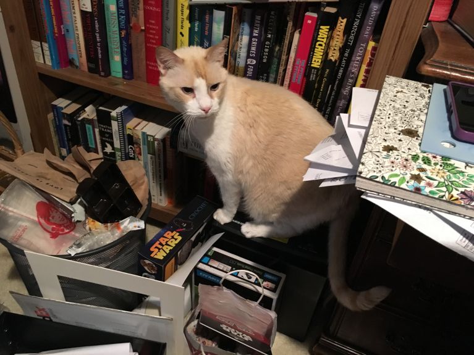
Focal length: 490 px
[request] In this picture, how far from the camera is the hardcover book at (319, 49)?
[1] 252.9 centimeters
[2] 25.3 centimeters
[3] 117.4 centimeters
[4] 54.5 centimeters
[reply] 3
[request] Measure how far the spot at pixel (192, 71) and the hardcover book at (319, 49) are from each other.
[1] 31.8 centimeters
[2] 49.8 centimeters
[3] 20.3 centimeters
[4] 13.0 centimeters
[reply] 1
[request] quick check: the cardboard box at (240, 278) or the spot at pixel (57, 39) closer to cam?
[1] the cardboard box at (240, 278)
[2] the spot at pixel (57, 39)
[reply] 1
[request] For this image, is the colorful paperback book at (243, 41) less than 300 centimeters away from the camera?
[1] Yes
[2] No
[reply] 1
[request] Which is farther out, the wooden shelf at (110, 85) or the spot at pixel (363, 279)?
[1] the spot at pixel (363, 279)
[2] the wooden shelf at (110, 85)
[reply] 2
